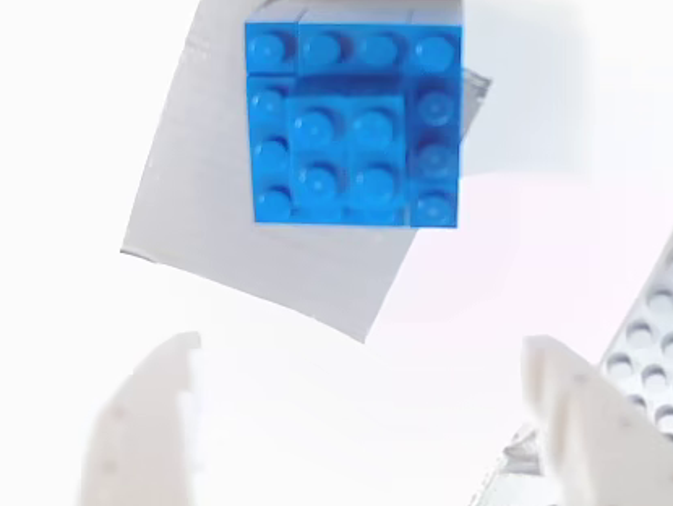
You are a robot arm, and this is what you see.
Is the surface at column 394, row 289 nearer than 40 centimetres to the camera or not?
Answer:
Yes.
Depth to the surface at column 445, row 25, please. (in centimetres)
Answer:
I'd say 12.4 centimetres.
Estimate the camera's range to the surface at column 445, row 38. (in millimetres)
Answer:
124 millimetres from the camera.
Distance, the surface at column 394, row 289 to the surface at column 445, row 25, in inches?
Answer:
The distance is about 2.3 inches.
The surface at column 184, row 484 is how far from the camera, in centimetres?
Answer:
I'd estimate 8.3 centimetres.
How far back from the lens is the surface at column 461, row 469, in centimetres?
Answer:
The camera is 18.4 centimetres from the surface at column 461, row 469.
